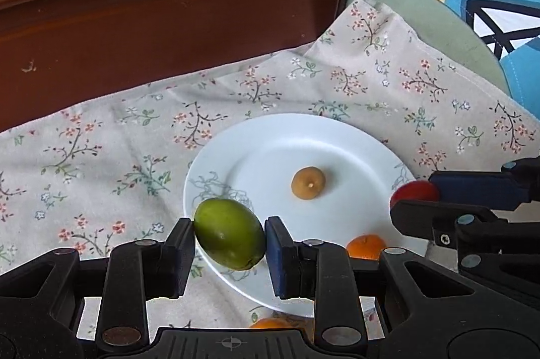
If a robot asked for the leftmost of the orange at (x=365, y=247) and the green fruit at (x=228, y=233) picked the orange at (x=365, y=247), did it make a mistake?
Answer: Yes.
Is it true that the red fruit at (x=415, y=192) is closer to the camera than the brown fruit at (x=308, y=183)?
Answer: Yes.
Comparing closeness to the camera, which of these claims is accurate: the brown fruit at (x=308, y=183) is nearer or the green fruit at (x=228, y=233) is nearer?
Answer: The green fruit is nearer.
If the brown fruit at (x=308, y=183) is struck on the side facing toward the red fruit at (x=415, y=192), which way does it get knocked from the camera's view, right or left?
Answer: Left.
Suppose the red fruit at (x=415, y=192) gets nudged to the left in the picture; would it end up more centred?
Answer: Yes.
